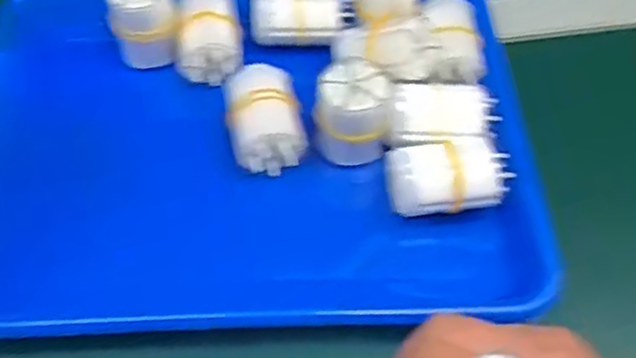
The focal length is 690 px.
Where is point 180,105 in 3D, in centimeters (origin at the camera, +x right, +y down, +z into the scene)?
(-9.2, -5.0, 45.5)

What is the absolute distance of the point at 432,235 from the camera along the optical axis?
0.420 metres

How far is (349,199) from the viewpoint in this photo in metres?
0.448

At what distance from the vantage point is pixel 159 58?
0.445m

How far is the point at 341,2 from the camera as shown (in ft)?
1.479

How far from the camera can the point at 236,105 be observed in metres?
0.405

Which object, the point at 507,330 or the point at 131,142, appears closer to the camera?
the point at 507,330

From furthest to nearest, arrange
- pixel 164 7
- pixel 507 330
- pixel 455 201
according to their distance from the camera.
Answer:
pixel 164 7 > pixel 455 201 > pixel 507 330

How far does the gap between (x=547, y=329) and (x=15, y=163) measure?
30.7 cm

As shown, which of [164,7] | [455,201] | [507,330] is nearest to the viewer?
[507,330]

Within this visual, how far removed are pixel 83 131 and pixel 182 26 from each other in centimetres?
9.2

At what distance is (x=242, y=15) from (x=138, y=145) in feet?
0.358

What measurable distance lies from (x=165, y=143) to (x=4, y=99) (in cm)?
10.1

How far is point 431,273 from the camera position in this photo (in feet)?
1.345

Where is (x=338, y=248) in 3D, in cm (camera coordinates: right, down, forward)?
(1.3, 4.4, 44.0)

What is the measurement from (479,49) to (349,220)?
138 millimetres

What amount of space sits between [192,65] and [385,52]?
0.121 meters

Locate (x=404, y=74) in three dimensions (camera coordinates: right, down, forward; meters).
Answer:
(0.051, -0.062, 0.403)

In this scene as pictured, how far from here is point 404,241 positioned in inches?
16.85

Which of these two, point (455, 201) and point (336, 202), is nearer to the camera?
point (455, 201)

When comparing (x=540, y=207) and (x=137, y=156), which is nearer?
(x=540, y=207)

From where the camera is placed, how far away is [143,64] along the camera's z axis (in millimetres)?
447

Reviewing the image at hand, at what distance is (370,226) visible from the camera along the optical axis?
440mm
